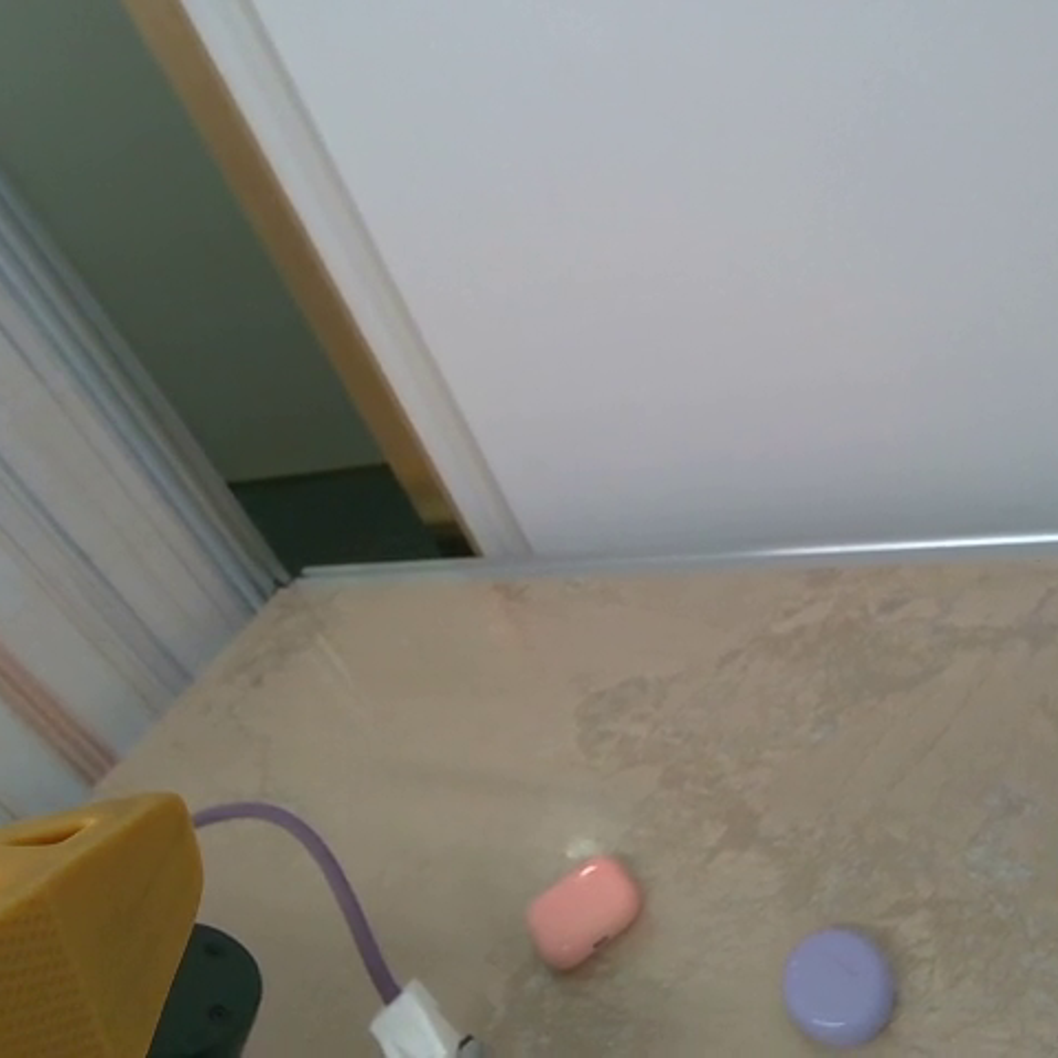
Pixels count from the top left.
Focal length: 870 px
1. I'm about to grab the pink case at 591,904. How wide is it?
About 4.0 centimeters
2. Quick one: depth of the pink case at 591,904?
About 46.0 centimeters
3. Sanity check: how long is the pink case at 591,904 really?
About 6.0 centimeters
